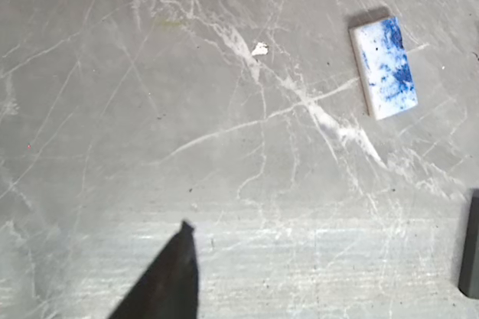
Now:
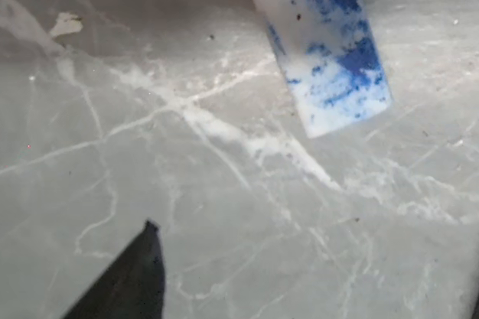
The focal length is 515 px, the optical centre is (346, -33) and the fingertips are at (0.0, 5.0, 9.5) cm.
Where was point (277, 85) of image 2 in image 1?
[357, 94]
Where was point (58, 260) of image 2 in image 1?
[225, 203]
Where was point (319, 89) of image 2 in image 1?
[384, 90]
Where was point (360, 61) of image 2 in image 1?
[403, 76]
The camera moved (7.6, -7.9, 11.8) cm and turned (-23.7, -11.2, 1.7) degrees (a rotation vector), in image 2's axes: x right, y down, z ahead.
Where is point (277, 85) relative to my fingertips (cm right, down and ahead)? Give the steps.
Match in image 1: (357, 94)
Lens distortion: small
Without the rotation = (357, 94) rotated by (23.7, 11.2, -1.7) degrees = (461, -125)
Disparity in y = -125 - 85 = -210 px
Pixels from centre = -125 - (-33) = -92 px
Depth = (focal length · move down - pixels from centre · move ahead) / disparity = (515 · (-7.9) - (-92) · 11.8) / (-210) = (-4068.5 - (-1085.6)) / (-210) = -2982.9 / (-210) = 14.2 cm
Right of the camera ≈ -1.9 cm
Down from the camera ≈ 3.0 cm
Offset = (right, down, depth) - fingertips = (-1.9, 3.0, 14.2) - (0.0, 5.0, 9.5) = (-1.9, -2.0, 4.7) cm
Would the fingertips close on that exact spot? no
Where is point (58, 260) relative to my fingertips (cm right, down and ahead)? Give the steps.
Match in image 1: (225, 203)
Lens distortion: small
Without the rotation = (225, 203) rotated by (23.7, 11.2, -1.7) degrees = (338, -26)
Disparity in y = -26 - 260 = -286 px
Pixels from centre = -26 - (-33) = 7 px
Depth = (focal length · move down - pixels from centre · move ahead) / disparity = (515 · (-7.9) - 7 · 11.8) / (-286) = (-4068.5 - 82.6) / (-286) = -4151.1 / (-286) = 14.5 cm
Right of the camera ≈ -8.1 cm
Down from the camera ≈ 7.7 cm
Offset = (right, down, depth) - fingertips = (-8.1, 7.7, 14.5) - (0.0, 5.0, 9.5) = (-8.1, 2.7, 5.0) cm
Would the fingertips close on that exact spot? no
